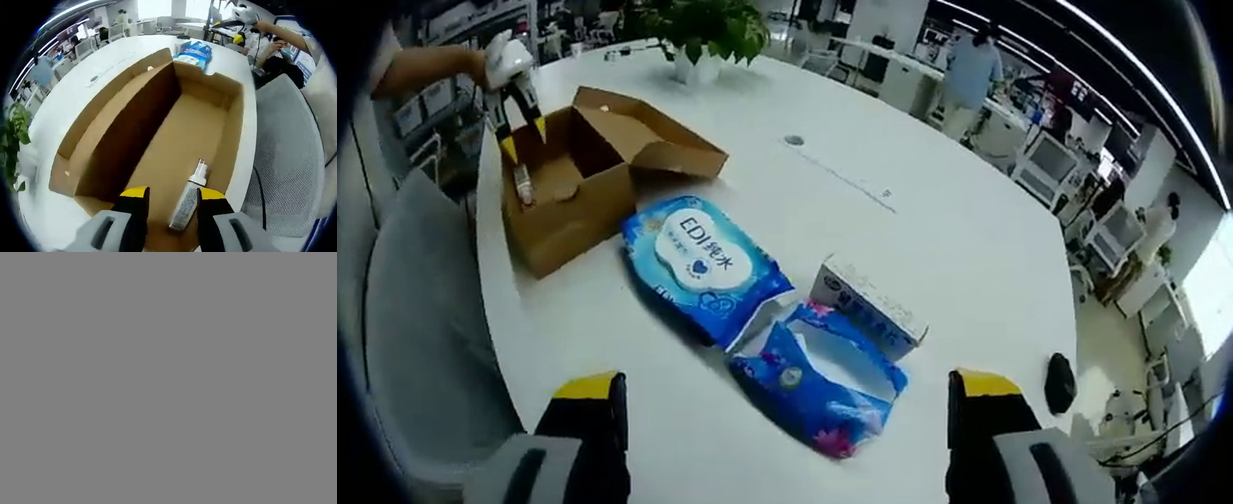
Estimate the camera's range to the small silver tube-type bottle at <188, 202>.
138mm
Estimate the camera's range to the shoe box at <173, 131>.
219mm
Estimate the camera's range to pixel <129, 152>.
178mm
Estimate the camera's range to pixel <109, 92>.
239mm
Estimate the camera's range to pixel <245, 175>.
183mm
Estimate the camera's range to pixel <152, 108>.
199mm
